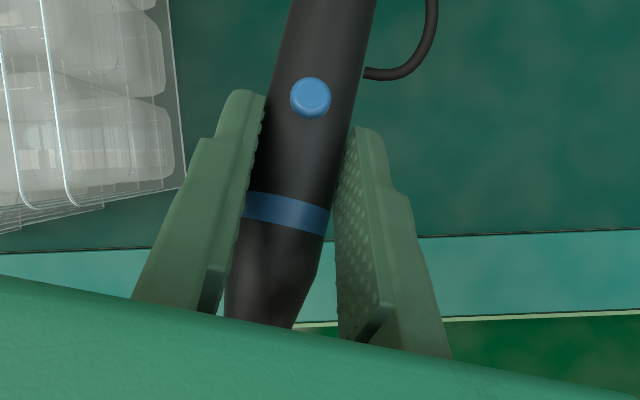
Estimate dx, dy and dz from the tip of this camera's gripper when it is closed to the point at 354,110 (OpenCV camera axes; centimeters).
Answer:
(3.0, -3.3, 13.4)

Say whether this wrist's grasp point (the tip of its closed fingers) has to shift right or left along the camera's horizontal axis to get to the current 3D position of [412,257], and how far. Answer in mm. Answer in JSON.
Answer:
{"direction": "right", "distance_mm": 27}

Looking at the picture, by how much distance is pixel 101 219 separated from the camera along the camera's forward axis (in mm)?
283

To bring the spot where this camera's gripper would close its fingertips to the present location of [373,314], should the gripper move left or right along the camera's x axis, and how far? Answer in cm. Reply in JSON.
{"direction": "right", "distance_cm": 1.7}

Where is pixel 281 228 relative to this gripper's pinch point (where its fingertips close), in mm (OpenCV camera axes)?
(-4, 37, -31)

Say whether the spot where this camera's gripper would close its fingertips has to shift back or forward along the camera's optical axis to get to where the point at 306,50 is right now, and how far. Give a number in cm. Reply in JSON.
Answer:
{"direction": "back", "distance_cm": 2.3}

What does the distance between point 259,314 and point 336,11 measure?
93mm

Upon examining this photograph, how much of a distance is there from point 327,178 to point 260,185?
0.066ft

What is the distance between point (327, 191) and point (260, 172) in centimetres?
2.1

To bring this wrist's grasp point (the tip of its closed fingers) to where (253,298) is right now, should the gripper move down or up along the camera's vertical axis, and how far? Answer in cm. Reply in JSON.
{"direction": "down", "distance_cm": 5.7}

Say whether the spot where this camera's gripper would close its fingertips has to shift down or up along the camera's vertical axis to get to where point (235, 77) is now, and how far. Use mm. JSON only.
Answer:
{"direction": "up", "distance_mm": 55}

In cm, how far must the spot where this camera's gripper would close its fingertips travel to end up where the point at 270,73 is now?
14.6

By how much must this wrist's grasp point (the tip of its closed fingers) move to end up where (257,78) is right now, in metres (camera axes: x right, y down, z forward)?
(-0.037, -0.055, 0.131)

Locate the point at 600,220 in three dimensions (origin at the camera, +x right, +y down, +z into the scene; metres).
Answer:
(0.202, 0.015, 0.286)

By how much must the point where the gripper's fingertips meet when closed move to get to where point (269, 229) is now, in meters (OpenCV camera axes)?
(-0.008, 0.038, -0.032)

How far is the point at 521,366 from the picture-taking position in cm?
29.8

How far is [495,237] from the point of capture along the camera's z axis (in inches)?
11.16

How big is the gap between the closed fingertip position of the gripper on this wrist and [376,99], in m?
0.147

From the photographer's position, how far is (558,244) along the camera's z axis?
0.284 meters

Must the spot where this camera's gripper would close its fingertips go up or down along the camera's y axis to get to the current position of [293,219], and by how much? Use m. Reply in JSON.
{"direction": "down", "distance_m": 0.035}
